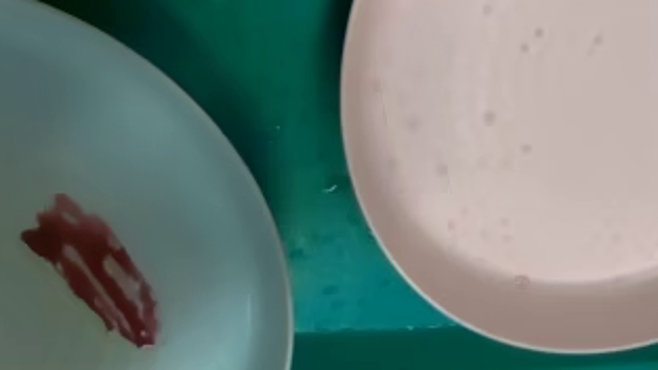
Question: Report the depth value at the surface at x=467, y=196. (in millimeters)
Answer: 213 mm.

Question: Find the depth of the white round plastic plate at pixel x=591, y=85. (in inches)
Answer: Its depth is about 8.0 in.

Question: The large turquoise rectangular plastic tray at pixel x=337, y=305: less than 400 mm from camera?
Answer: Yes.

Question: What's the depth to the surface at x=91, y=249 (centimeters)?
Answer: Estimated at 19.5 cm.

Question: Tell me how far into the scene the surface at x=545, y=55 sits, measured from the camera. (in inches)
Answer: Looks like 7.8 in.

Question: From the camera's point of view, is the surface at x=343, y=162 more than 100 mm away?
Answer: Yes.

